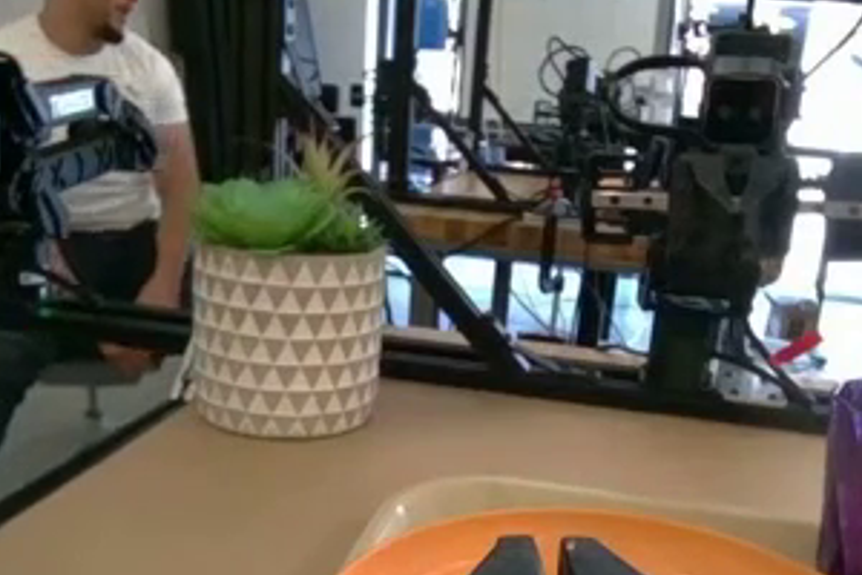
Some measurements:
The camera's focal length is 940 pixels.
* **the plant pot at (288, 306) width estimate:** 130 millimetres
